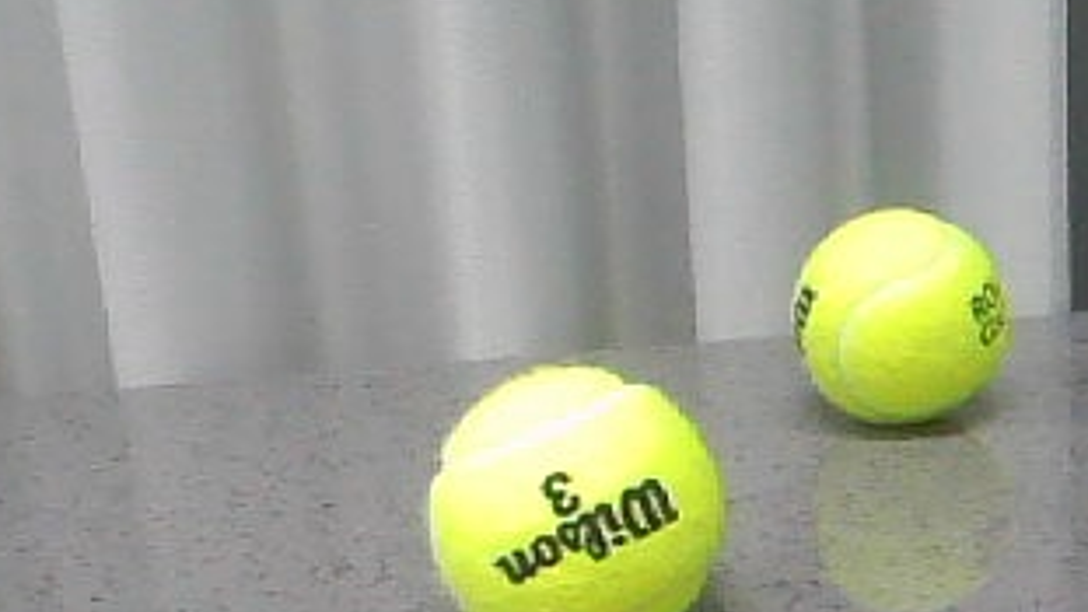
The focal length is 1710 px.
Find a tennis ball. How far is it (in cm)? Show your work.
Location: (578, 491)
Opposite edges: (428, 514), (722, 514)
Apparent size = 722 - 428 = 294 px
True size ≈ 6.7 cm
Distance from the camera = focal length × true size / apparent size = 1710 × 6.7 / 294 = 39.0 cm
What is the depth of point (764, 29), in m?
0.64
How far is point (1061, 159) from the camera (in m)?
0.66
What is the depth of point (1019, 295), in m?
0.68
